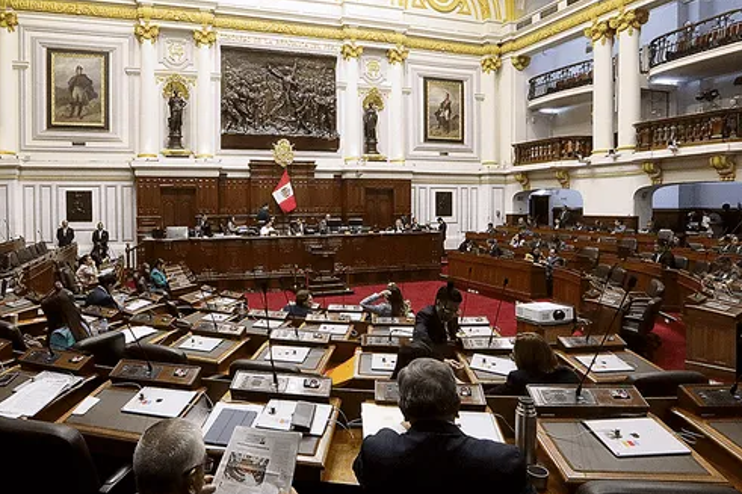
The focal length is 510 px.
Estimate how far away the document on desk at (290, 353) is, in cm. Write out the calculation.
Endpoints: (266, 352), (308, 355)
Physical size ≈ 31.3 cm
Size in the image = √((308 − 266)² + (355 − 352)²) = 42 px
Depth = focal length × physical size ÷ size in the image = 510 × 31.3 ÷ 42 = 380.1 cm
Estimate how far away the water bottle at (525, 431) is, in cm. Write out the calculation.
Endpoints: (528, 396), (528, 466)
Physical size ≈ 29.1 cm
Size in the image = 466 − 396 = 70 px
Depth = focal length × physical size ÷ size in the image = 510 × 29.1 ÷ 70 = 212.0 cm
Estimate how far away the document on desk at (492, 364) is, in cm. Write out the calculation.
Endpoints: (469, 362), (516, 368)
Physical size ≈ 33.8 cm
Size in the image = √((516 − 469)² + (368 − 362)²) = 47 px
Depth = focal length × physical size ÷ size in the image = 510 × 33.8 ÷ 47 = 366.8 cm
